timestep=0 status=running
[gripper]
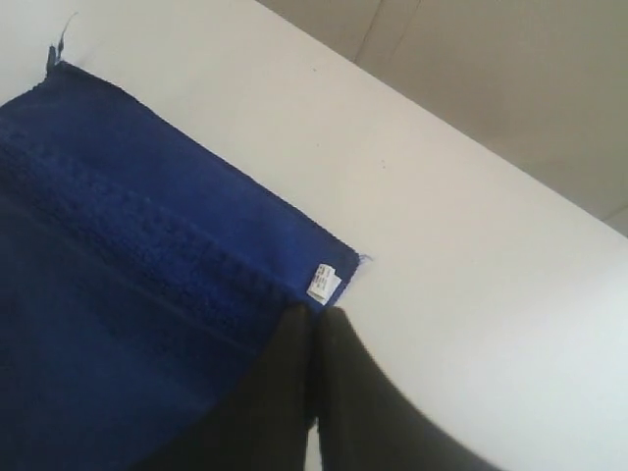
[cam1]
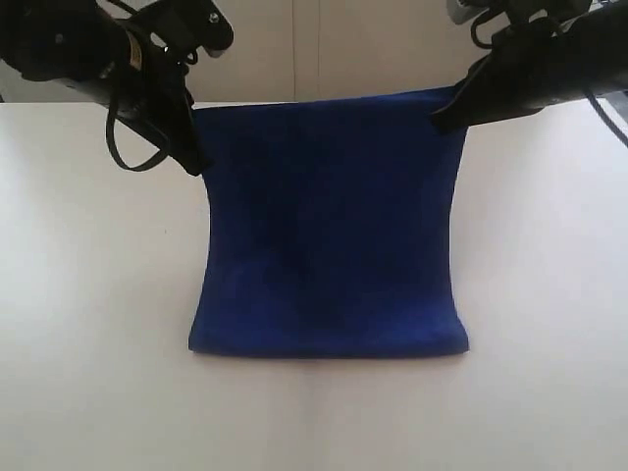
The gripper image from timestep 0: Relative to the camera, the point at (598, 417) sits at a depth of 14.5 inches.
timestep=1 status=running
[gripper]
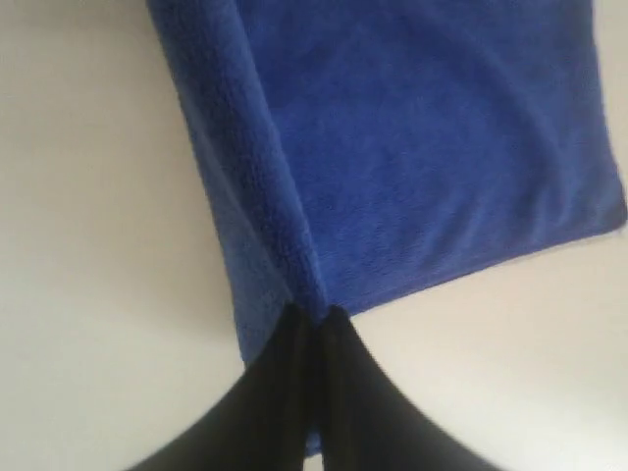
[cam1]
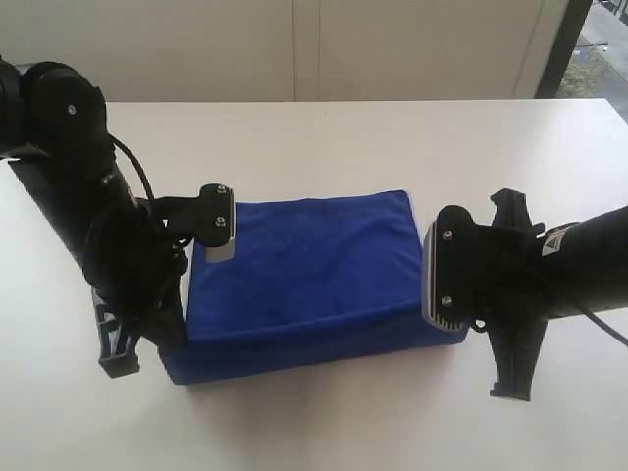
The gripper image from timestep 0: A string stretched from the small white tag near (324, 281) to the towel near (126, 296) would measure 5.4 inches.
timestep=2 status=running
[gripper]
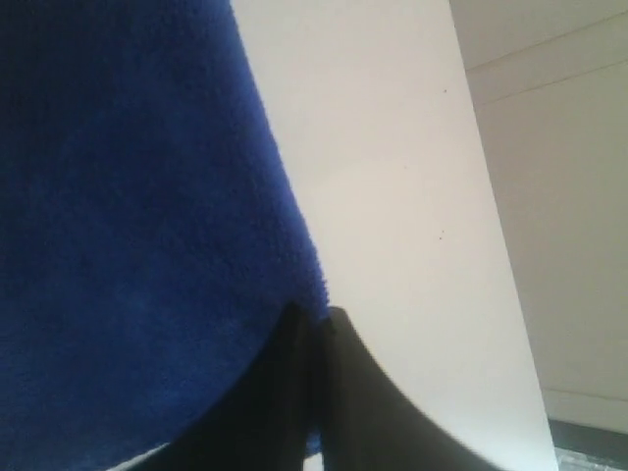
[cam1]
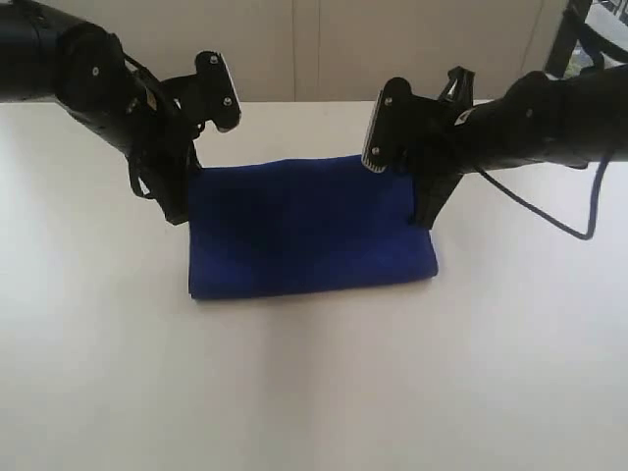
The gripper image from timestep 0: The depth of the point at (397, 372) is 13.7 inches.
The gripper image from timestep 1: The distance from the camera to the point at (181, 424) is 7.8 inches.
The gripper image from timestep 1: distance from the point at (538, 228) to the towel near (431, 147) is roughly 3.4 inches
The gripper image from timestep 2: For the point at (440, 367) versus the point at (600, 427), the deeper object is the point at (600, 427).
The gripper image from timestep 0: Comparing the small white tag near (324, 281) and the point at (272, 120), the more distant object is the point at (272, 120).
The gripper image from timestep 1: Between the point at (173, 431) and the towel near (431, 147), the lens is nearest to the point at (173, 431).
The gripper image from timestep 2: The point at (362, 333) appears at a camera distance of 12.2 inches.
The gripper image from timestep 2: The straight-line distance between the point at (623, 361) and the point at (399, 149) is 24.7 inches.
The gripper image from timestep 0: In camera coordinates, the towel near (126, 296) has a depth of 12.4 inches.
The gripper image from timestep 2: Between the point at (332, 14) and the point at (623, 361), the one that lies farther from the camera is the point at (623, 361).
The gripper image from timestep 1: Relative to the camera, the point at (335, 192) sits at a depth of 8.9 inches.
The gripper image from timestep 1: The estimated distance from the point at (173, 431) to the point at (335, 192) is 4.8 inches.
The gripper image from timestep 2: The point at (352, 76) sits 13.2 inches from the camera.
